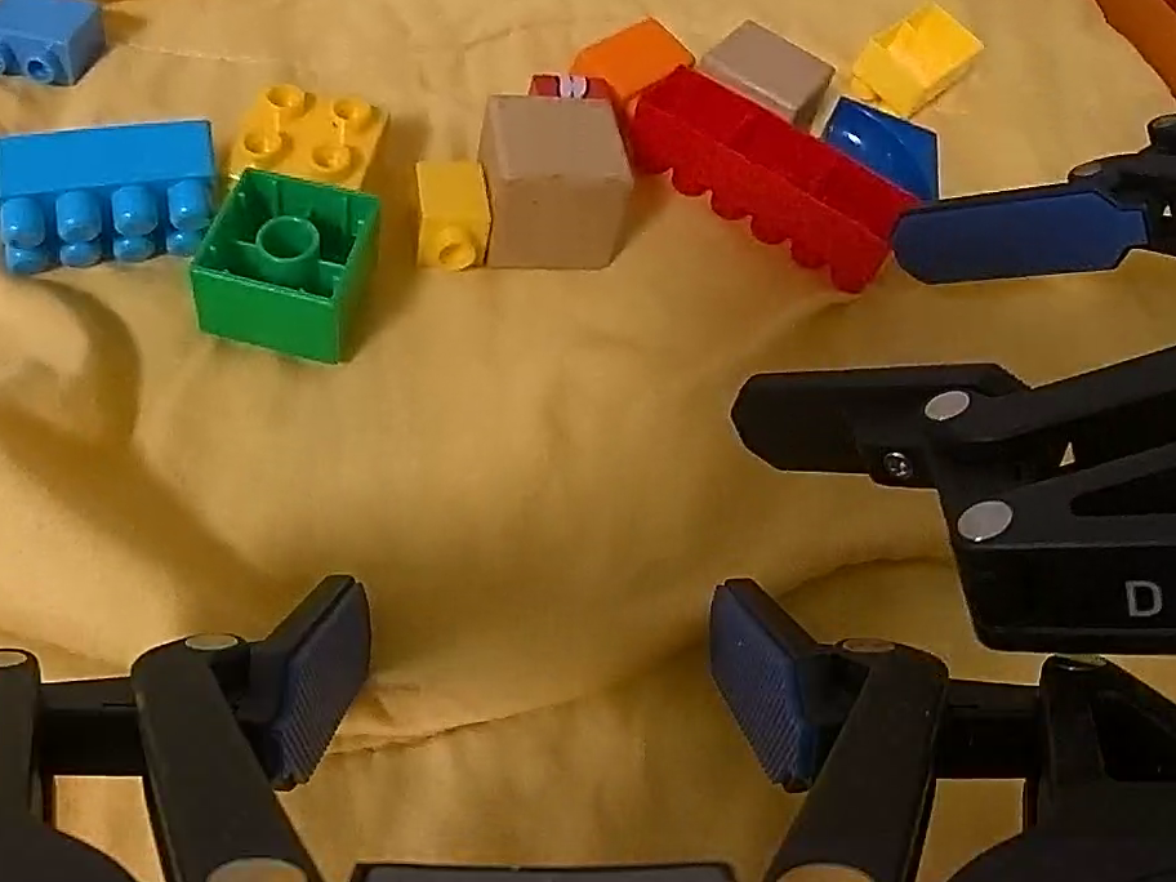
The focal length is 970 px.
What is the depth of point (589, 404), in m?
0.185
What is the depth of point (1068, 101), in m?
0.299
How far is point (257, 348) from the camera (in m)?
0.179
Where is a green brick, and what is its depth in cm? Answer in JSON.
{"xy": [285, 263], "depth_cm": 17.0}
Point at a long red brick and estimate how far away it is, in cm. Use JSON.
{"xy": [767, 187], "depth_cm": 21.2}
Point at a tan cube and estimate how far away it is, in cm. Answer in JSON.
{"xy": [551, 182], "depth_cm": 19.0}
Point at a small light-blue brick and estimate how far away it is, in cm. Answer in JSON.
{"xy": [39, 35], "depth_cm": 20.2}
